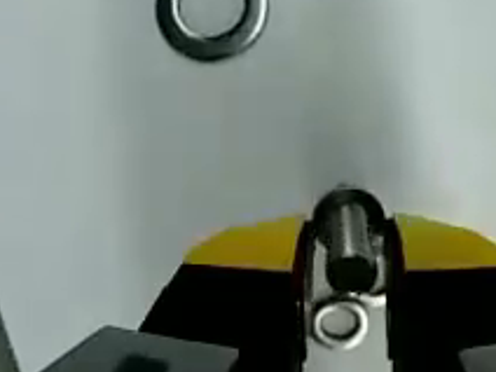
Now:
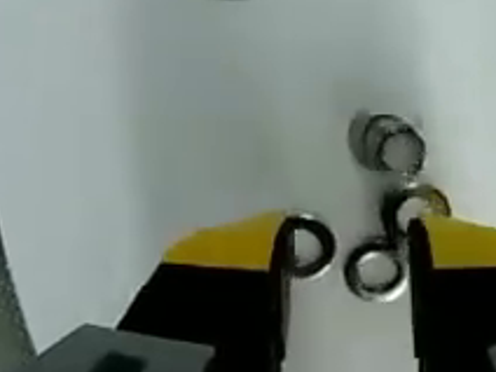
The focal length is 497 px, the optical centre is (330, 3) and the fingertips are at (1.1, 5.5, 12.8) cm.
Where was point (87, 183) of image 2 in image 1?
[69, 214]
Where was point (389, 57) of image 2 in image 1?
[359, 126]
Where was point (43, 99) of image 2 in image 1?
[24, 130]
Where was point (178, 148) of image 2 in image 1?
[157, 194]
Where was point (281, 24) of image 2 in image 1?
[255, 89]
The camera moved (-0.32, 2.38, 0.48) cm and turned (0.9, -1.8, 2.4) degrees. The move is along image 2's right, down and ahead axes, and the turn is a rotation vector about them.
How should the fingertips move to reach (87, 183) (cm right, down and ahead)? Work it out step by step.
In image 1: (69, 214)
Lens distortion: too large to triangulate
Estimated depth ≈ 13.8 cm
Right of the camera ≈ -7.8 cm
Down from the camera ≈ 5.8 cm
Offset = (right, down, depth) - fingertips = (-7.8, 5.8, 13.8) - (1.1, 5.5, 12.8) = (-8.9, 0.3, 1.0) cm
Between the fingers? no
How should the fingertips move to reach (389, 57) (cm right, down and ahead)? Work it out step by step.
In image 1: (359, 126)
Lens distortion: small
Corrected for the turn = (359, 126) rotated by (-0.9, 1.8, -2.4) degrees = (380, 133)
Shift in y = 133 - 57 = 76 px
Pixels from centre = 133 - 3 = 130 px
Depth = (focal length · move down - pixels from centre · move ahead) / shift = (497 · 2.38 - 130 · 0.48) / 76 = (1182.86 - 62.4) / 76 = 1120.46 / 76 = 14.7 cm
Right of the camera = (x - centre x) · depth / focal length = (389 - 330) · 14.7 / 497 = 1.7 cm
Down from the camera = (y - centre y) · depth / focal length = (57 - 3) · 14.7 / 497 = 1.6 cm
Offset = (right, down, depth) - fingertips = (1.7, 1.6, 14.7) - (1.1, 5.5, 12.8) = (0.6, -3.9, 1.9) cm
Between the fingers? no
